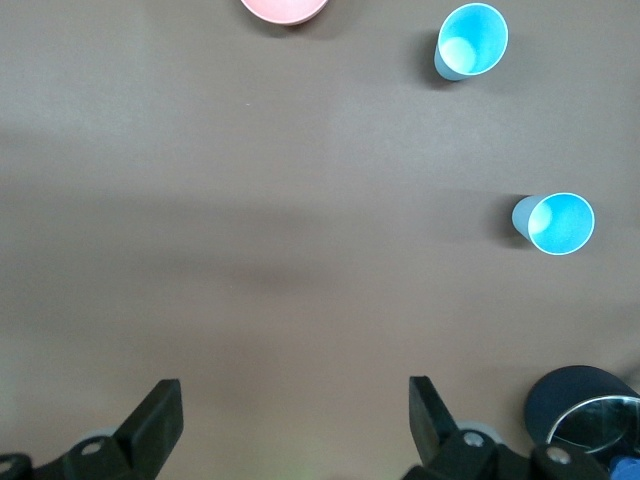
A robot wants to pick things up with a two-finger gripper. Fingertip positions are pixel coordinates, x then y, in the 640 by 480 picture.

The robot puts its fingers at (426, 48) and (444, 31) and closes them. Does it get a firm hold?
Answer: No

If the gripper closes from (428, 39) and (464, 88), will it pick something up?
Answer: No

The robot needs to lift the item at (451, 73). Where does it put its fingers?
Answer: [[436, 74], [452, 58]]

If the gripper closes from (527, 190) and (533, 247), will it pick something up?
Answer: No

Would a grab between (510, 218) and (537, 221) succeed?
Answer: Yes

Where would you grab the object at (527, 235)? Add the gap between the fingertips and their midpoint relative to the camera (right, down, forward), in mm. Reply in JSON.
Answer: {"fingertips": [[509, 212], [544, 218]], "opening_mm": 45, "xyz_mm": [261, -33, 491]}

